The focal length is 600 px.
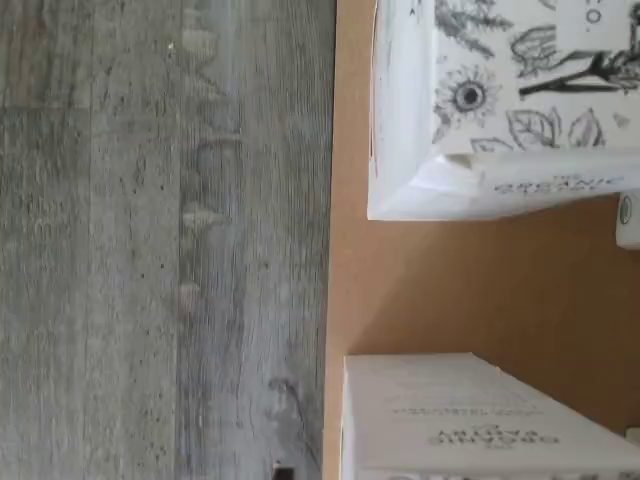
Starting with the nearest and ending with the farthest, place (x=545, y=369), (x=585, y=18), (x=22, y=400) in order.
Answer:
(x=585, y=18)
(x=545, y=369)
(x=22, y=400)

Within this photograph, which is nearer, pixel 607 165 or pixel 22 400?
pixel 607 165

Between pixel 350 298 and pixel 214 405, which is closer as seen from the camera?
pixel 350 298

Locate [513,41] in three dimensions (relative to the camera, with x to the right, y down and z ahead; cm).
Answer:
(3.8, -4.3, 12.5)

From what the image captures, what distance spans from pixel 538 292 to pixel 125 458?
10.35 inches

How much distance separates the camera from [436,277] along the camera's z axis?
30.8 cm

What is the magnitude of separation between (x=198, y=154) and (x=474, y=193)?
25.6 centimetres

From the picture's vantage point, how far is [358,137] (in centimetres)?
31.0

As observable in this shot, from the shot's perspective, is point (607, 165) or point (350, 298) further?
point (350, 298)

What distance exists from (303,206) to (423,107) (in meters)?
0.245

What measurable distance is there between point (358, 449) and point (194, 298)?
0.253 meters

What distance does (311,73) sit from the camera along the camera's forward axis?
0.381 metres

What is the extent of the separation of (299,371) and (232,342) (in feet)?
0.150

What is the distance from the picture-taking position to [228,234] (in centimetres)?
37.8

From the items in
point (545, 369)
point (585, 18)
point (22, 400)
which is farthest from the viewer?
point (22, 400)

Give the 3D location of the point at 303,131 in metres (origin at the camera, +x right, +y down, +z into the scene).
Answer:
(-0.016, -0.075, 0.381)

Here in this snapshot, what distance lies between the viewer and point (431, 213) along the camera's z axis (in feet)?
0.843

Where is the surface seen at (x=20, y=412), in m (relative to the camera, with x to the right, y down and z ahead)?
(-0.189, 0.099, 0.371)

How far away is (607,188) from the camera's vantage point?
15.2cm

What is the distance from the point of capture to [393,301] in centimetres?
30.9

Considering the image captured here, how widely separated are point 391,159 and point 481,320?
0.139m

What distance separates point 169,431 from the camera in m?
0.374

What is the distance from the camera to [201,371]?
37.6 centimetres
